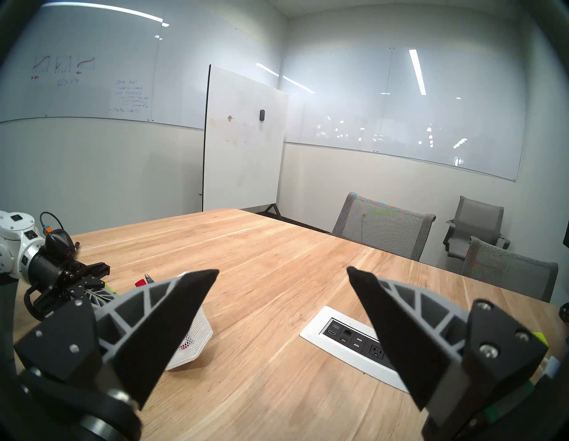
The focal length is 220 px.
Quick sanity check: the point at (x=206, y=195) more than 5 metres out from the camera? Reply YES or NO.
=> NO
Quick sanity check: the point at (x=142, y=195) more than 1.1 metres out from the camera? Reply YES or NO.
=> YES
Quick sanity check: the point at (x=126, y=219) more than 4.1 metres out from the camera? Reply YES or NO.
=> NO
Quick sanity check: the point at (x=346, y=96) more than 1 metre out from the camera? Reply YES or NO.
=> YES
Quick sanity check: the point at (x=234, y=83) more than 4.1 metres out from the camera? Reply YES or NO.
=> NO
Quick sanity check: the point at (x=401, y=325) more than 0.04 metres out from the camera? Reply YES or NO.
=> YES
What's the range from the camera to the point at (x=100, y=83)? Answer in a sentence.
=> The camera sees the point at (x=100, y=83) at a depth of 1.38 metres.
